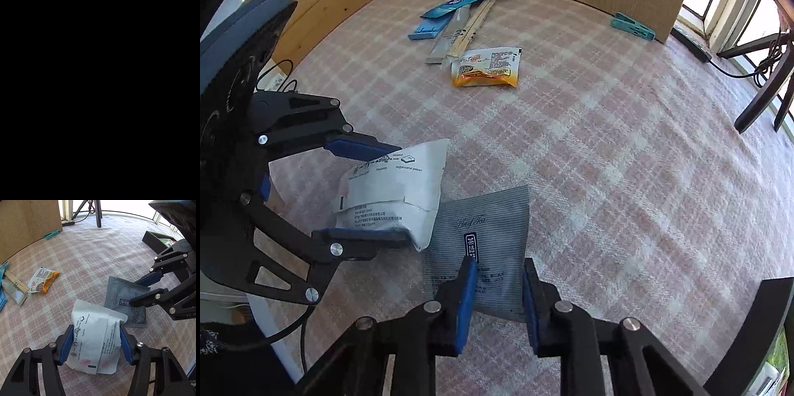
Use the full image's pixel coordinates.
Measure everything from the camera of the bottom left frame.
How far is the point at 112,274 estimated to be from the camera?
0.189 metres

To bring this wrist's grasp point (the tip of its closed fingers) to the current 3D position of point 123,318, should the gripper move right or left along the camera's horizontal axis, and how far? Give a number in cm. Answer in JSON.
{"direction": "right", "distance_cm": 3.8}

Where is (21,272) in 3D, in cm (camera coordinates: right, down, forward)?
(-19.5, -6.9, 17.1)

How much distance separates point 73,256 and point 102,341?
0.193m

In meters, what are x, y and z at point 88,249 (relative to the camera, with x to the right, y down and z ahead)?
(-0.025, -0.126, 0.218)

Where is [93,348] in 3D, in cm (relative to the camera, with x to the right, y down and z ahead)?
(-0.5, 6.3, 10.4)

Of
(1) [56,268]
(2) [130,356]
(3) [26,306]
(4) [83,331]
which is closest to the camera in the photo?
(2) [130,356]

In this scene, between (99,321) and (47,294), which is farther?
(47,294)

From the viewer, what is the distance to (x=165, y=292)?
0.297ft

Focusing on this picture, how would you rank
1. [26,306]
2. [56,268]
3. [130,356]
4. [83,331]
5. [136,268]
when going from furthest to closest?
[136,268] > [56,268] > [26,306] > [83,331] > [130,356]

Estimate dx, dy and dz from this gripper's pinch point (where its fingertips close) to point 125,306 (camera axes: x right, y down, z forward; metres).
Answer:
(0.046, -0.028, 0.012)

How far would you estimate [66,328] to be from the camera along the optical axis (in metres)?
0.134

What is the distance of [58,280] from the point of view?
0.169 meters

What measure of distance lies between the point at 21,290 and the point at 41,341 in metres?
0.117

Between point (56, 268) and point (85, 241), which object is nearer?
point (56, 268)

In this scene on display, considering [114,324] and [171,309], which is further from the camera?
[114,324]

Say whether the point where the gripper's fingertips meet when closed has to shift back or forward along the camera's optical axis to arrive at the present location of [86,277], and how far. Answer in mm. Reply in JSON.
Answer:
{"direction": "forward", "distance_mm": 49}

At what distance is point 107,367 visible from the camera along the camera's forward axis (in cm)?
10.0

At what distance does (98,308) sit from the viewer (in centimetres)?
12.6

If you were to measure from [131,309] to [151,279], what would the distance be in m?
0.058

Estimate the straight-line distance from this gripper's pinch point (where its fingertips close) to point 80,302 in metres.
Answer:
0.041

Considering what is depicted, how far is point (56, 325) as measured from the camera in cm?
13.4

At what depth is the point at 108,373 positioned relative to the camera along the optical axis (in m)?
0.098

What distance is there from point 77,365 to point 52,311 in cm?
9.5

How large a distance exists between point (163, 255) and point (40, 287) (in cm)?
22.5

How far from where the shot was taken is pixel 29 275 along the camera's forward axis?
168 mm

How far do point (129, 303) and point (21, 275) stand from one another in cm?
24.9
